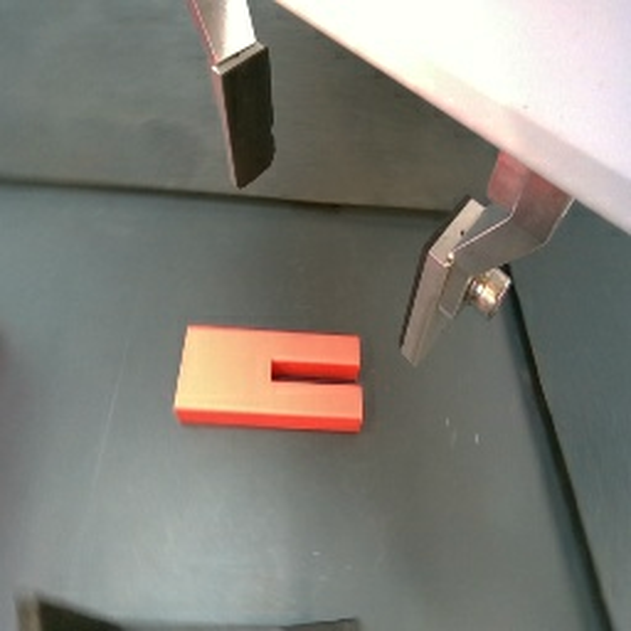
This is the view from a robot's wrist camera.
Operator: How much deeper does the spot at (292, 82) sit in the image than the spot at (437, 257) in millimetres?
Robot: 167
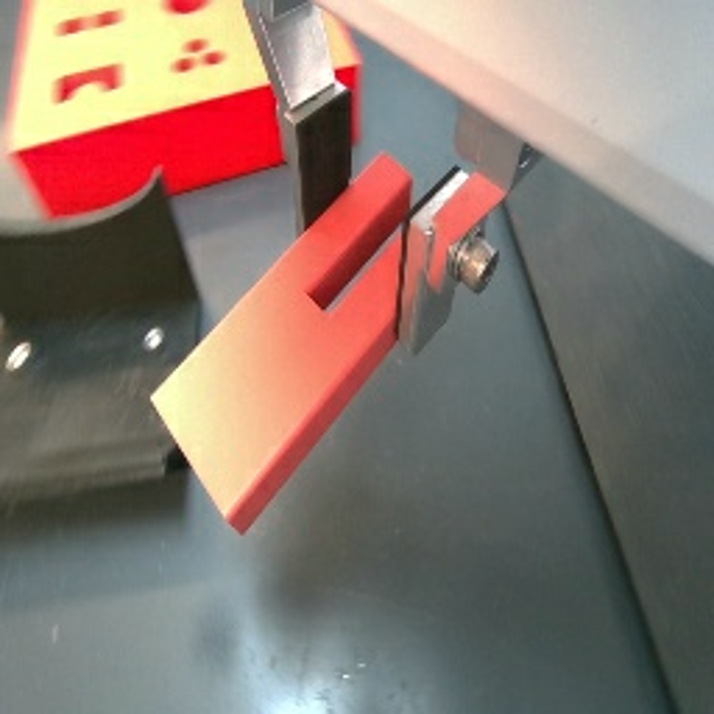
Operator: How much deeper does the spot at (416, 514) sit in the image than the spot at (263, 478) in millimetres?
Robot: 95
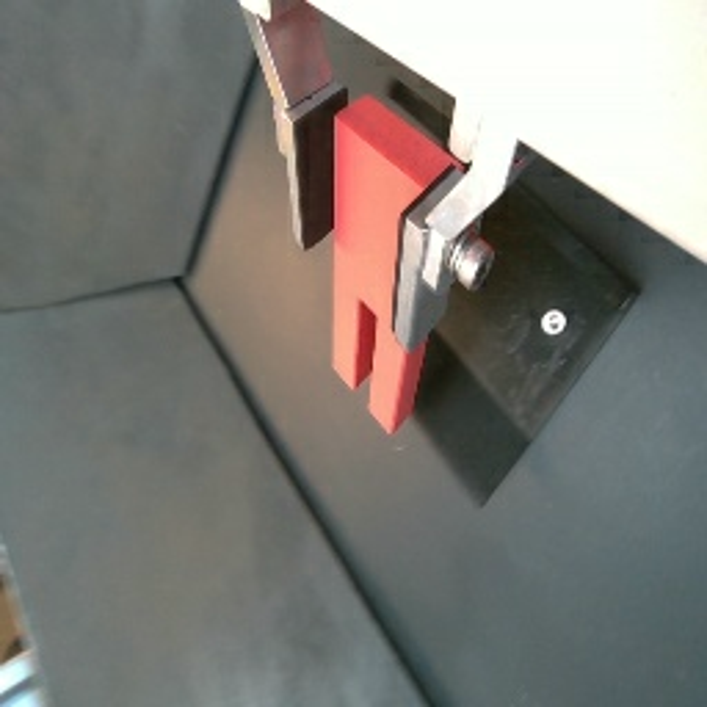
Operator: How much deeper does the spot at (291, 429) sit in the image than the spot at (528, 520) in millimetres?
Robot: 104
